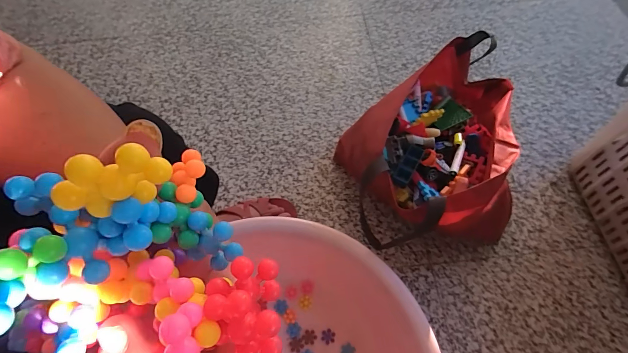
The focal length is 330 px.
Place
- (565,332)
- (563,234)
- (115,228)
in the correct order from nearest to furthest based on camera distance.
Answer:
(115,228) < (565,332) < (563,234)

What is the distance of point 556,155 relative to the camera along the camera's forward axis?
0.796m

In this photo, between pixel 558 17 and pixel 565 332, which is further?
pixel 558 17

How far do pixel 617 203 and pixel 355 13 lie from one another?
33.66 inches

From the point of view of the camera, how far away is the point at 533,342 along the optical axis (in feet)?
1.983

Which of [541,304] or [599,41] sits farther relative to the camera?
[599,41]

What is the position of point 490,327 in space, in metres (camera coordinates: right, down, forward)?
(0.329, 0.281, 0.617)

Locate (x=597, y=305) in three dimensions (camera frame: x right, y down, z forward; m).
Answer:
(0.542, 0.247, 0.632)

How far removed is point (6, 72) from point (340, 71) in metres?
0.803

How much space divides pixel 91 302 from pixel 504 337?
70.2cm

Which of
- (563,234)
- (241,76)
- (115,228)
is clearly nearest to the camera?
(115,228)

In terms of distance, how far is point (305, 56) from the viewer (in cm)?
98.3

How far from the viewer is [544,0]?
1076 millimetres

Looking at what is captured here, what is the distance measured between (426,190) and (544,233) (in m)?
0.387

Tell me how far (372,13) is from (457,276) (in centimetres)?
83.4

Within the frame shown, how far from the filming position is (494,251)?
2.247 feet

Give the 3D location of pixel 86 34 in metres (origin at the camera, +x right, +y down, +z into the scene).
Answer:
(-0.788, -0.491, 1.144)

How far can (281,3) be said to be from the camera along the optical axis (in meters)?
1.122

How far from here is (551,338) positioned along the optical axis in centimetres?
60.8

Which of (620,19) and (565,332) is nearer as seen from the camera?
(565,332)

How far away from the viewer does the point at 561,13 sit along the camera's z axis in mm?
1040

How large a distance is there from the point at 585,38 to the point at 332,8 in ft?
2.499

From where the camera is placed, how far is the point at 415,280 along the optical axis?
661 millimetres
